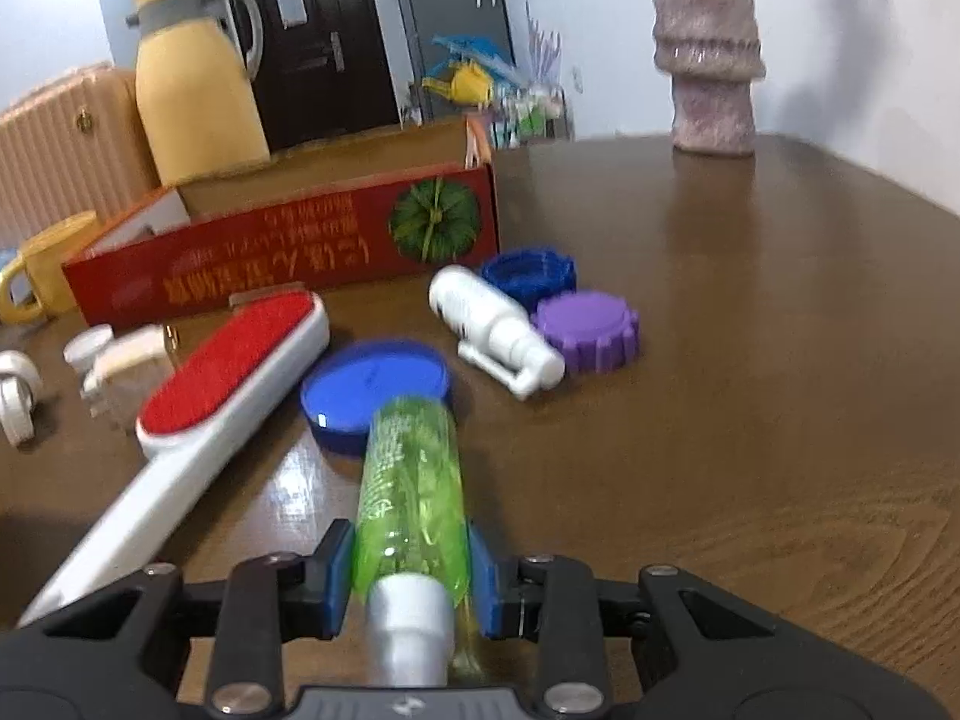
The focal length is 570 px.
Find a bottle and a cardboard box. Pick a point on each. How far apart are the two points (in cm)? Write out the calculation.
Bottle: pixel (499, 340), depth ≈ 24.6 cm
Cardboard box: pixel (381, 202), depth ≈ 33.2 cm
Gap in the image plane ≈ 11.0 cm
Depth gap = 33.2 − 24.6 = 8.6 cm
Straight-line distance = √(gap in the image plane² + depth gap²) = √(11.0² + 8.6²) = 14.0 cm
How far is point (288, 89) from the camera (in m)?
4.100
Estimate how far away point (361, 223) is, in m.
0.341
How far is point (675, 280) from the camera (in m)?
0.304
